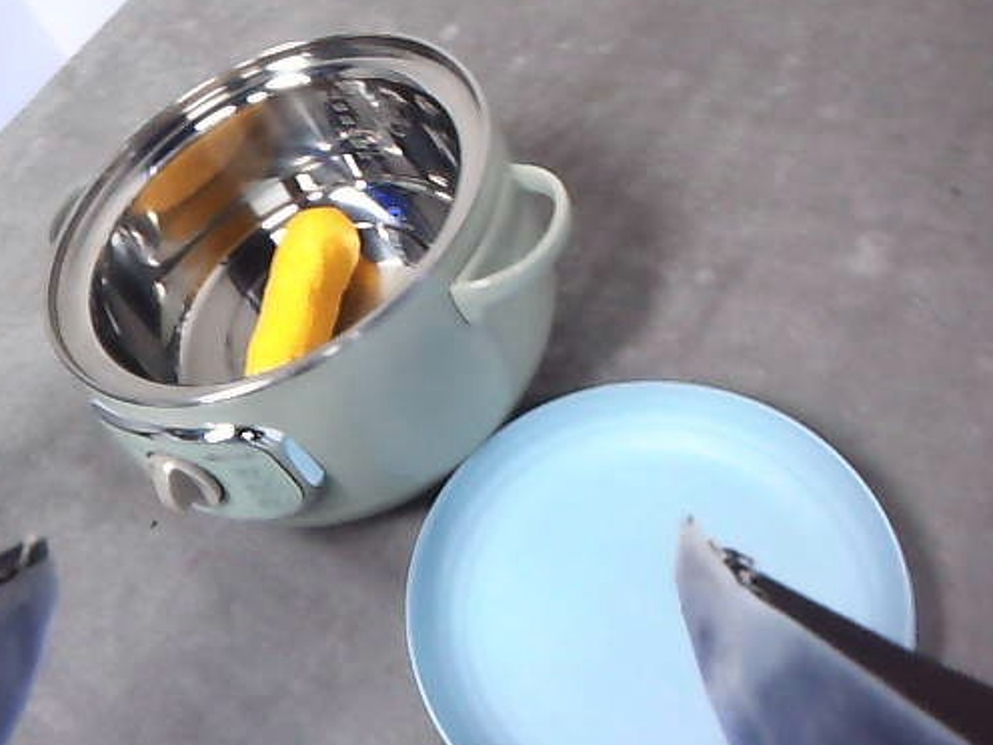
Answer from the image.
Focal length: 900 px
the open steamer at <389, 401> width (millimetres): 217
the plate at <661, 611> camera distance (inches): 15.2
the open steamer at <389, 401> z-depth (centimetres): 39.1
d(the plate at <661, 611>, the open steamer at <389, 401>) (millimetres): 146
